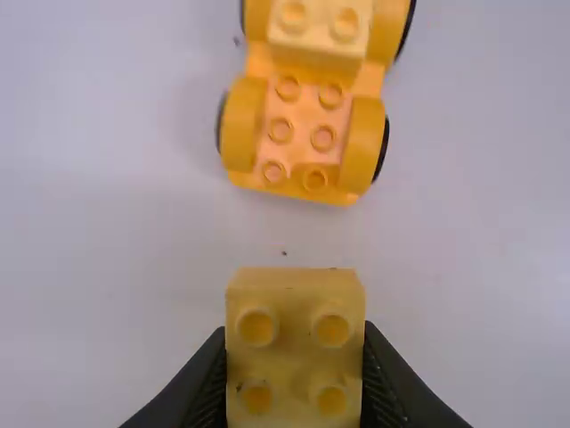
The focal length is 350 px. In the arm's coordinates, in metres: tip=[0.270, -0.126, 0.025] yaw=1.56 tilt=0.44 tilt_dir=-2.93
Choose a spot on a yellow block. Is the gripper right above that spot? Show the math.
Yellow block: pixel (296, 343)
Where the gripper would land: (294, 343)
Gap right in the picture ~ 0.002 m
Gap up in the picture ~ 0.006 m
Picture right, in the arm's axes = (cos(yaw), sin(yaw)) = (cos(1.56), sin(1.56)) = (0.011, 1.000)
Picture up, in the arm's axes = (-sin(yaw), cos(yaw)) = (-1.000, 0.011)
Move = gap right * picture right + gap up * picture up = 0.002 * (0.011, 1.000) + 0.006 * (-1.000, 0.011) = (-0.006, 0.002) m
Goal = tip + move = (0.270, -0.126) + (-0.006, 0.002) = (0.264, -0.124) m
Length of the move = sqrt((-0.006)**2 + 0.002**2) = 0.006 m
Lined up (within 0.02 m)? 0.006 < 0.02, so yes
